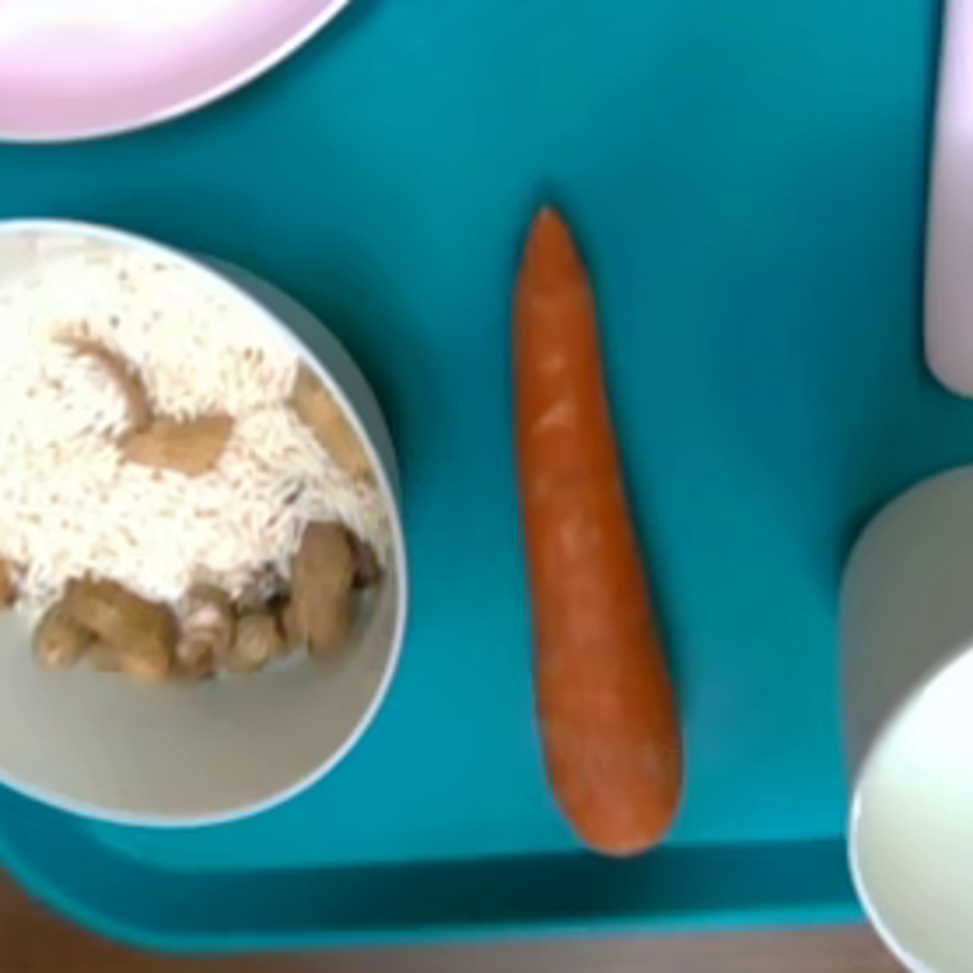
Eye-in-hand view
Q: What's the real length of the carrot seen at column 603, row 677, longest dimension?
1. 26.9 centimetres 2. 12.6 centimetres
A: 2
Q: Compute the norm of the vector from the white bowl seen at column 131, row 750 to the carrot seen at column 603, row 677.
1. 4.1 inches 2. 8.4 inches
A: 1
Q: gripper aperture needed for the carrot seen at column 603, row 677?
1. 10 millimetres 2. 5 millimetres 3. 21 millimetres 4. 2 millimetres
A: 3
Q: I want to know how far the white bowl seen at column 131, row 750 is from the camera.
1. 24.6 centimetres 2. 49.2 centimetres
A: 1
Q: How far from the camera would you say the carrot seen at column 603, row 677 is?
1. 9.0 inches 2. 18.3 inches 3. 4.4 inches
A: 1
